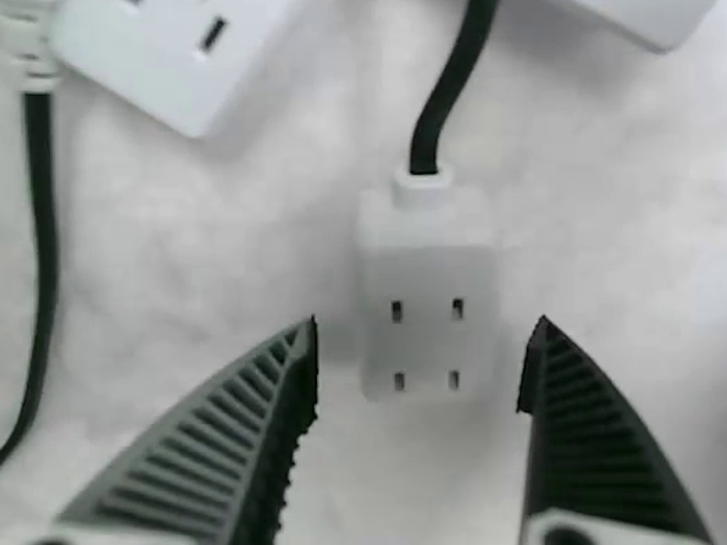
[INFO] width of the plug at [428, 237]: 2.3 centimeters
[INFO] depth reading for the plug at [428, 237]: 10.3 centimeters
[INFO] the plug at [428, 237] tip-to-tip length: 4.0 centimeters
